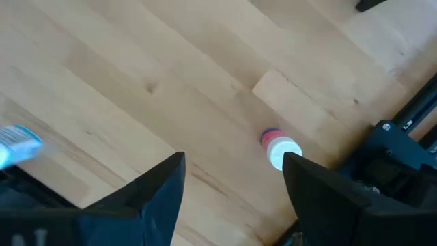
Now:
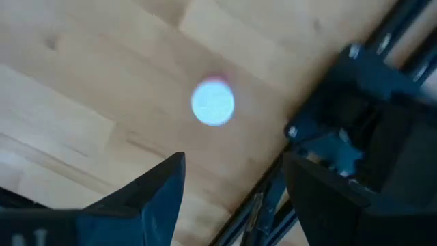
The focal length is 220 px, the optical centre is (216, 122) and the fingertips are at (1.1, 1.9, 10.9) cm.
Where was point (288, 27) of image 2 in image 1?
[335, 102]
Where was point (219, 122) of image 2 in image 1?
[276, 166]
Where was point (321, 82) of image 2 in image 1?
[358, 147]
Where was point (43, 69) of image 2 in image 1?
[138, 107]
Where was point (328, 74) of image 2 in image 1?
[364, 141]
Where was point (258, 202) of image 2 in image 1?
[297, 240]
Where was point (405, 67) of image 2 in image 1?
[424, 141]
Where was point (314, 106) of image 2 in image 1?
[352, 165]
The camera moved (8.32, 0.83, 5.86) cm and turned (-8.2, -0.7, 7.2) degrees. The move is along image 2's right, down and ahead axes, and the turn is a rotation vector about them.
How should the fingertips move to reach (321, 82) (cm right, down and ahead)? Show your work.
Match in image 1: (358, 147)
Lens distortion: small
With the camera's turn undone = (358, 147) rotated by (8.2, 0.7, -7.2) degrees = (362, 97)
Shift in x = 362 - 321 = 41 px
Pixels from centre = 362 - 216 = 146 px
Depth = (focal length · move right - pixels from centre · move ahead) / shift = (220 · 8.32 - 146 · 5.86) / 41 = (1830.4 - 855.56) / 41 = 974.84 / 41 = 23.8 cm
Right of the camera ≈ 11.5 cm
Down from the camera ≈ -4.4 cm
Offset = (right, down, depth) - fingertips = (11.5, -4.4, 23.8) - (1.1, 1.9, 10.9) = (10.4, -6.3, 12.9) cm
Between the fingers? no
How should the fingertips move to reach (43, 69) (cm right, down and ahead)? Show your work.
Match in image 1: (138, 107)
Lens distortion: small
With the camera's turn undone = (138, 107) rotated by (8.2, 0.7, -7.2) degrees = (136, 85)
Shift in x = 136 - 43 = 93 px
Pixels from centre = 136 - 216 = -80 px
Depth = (focal length · move right - pixels from centre · move ahead) / shift = (220 · 8.32 - (-80) · 5.86) / 93 = (1830.4 - (-468.8)) / 93 = 2299.2 / 93 = 24.7 cm
Right of the camera ≈ -19.7 cm
Down from the camera ≈ -6.0 cm
Offset = (right, down, depth) - fingertips = (-19.7, -6.0, 24.7) - (1.1, 1.9, 10.9) = (-20.8, -7.9, 13.8) cm
Between the fingers? no
